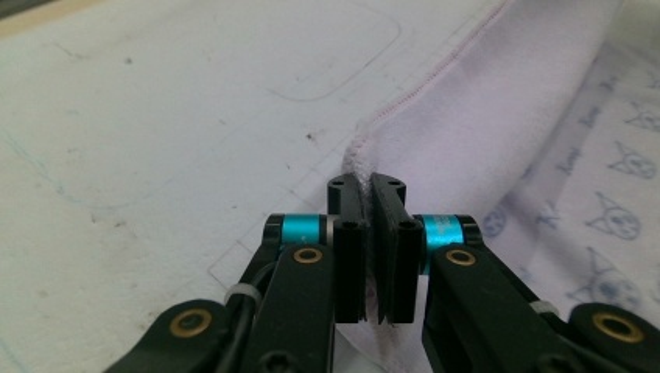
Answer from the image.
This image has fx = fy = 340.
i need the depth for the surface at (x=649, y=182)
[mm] 203 millimetres
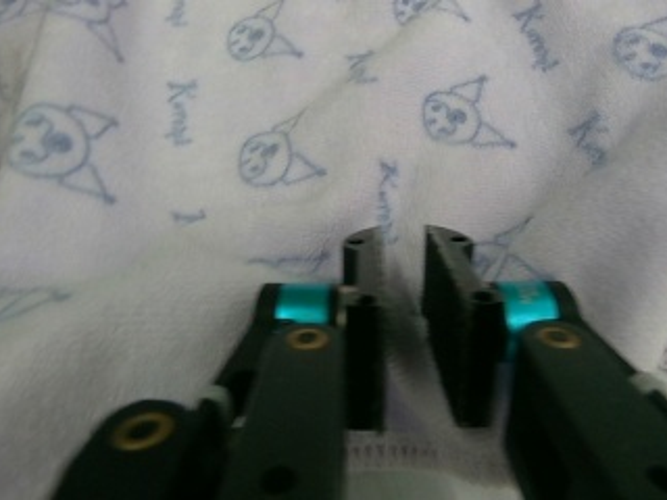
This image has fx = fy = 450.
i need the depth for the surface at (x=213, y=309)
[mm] 105 millimetres
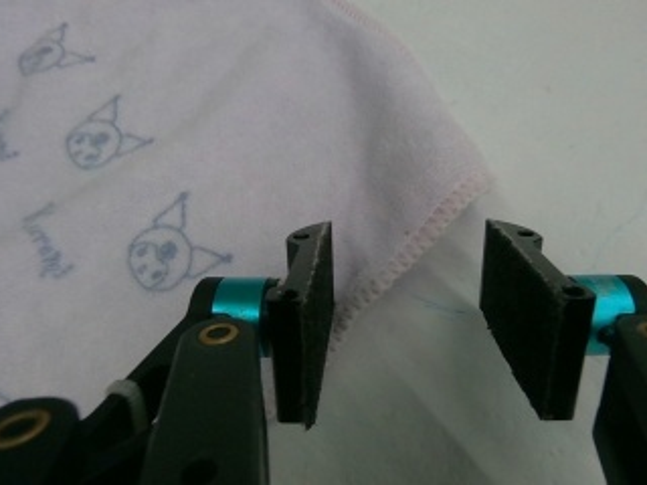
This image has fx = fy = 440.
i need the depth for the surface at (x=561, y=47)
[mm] 140 millimetres
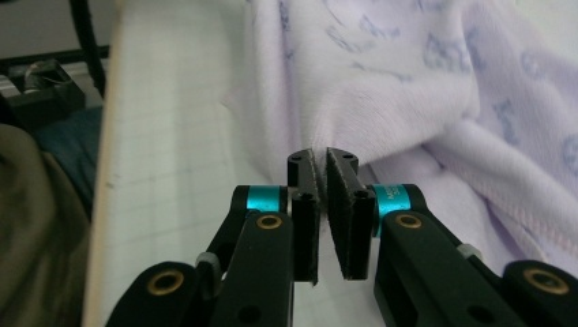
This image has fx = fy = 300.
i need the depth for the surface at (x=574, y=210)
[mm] 143 millimetres
